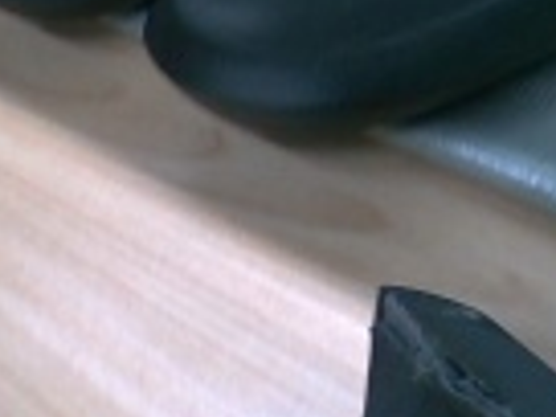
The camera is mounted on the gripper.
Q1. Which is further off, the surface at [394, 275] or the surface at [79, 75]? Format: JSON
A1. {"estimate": "surface at [79, 75]"}

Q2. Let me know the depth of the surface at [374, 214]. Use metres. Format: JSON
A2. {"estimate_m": 0.217}

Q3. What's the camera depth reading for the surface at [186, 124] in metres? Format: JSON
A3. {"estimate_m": 0.248}

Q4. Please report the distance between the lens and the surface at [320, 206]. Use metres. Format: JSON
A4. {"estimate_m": 0.221}

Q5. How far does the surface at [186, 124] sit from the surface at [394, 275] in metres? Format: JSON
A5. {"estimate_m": 0.077}

